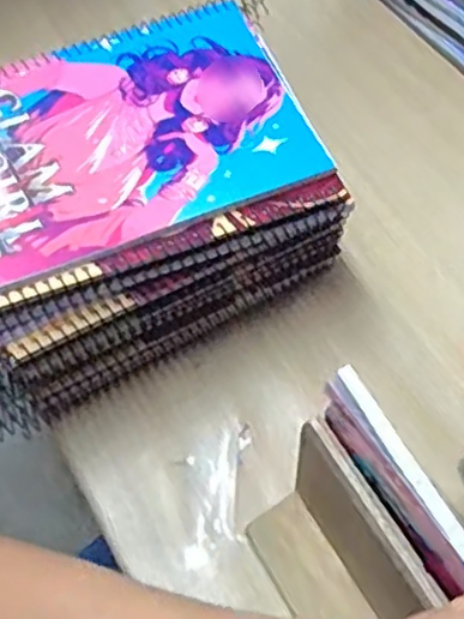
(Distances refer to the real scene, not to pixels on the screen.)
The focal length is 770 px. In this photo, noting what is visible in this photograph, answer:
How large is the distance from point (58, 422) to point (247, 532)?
4.99 inches

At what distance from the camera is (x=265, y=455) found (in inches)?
18.12

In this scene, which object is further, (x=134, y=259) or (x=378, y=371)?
(x=378, y=371)

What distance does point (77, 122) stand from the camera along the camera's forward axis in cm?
42.5

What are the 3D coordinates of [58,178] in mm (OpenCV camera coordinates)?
(-91, -69, 405)

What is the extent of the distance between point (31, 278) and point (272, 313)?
17.7 centimetres

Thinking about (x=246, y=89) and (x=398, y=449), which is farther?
(x=246, y=89)

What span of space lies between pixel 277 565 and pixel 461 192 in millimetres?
281

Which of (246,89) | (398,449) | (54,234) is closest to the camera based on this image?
(398,449)

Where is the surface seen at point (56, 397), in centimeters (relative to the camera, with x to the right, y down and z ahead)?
(-10.0, 4.8, 46.6)

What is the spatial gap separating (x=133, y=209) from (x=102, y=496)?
0.538ft

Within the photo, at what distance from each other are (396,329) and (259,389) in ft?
0.313

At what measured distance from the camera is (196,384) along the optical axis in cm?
48.1

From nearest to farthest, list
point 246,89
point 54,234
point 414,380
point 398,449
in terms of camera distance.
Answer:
point 398,449 < point 54,234 < point 246,89 < point 414,380

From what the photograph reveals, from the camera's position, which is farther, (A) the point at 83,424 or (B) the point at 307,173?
(A) the point at 83,424

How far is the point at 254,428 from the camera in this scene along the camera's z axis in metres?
0.466

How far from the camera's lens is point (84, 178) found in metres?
0.406

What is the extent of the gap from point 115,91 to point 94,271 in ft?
0.380

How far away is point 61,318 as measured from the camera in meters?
0.396

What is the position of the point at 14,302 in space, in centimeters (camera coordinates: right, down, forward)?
(-10.2, -0.4, 37.8)

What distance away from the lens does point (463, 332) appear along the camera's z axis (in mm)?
488

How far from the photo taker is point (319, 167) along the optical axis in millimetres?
401

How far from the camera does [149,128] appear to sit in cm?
42.1
